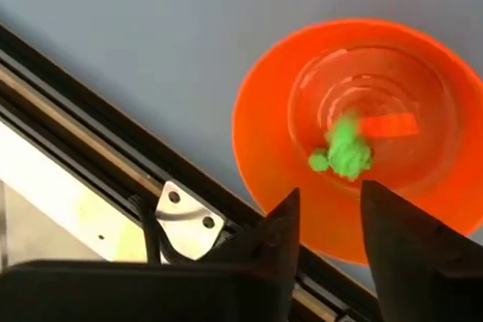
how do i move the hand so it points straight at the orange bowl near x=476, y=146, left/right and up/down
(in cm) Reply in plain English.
In the wrist camera view, aligning the jaws with the orange bowl takes a move of 7.2 centimetres right and 0.2 centimetres up.
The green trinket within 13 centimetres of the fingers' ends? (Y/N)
Y
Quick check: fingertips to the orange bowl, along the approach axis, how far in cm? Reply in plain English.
Moving straight along its axis, the tool tip reaches the level of the orange bowl after 4.2 centimetres.
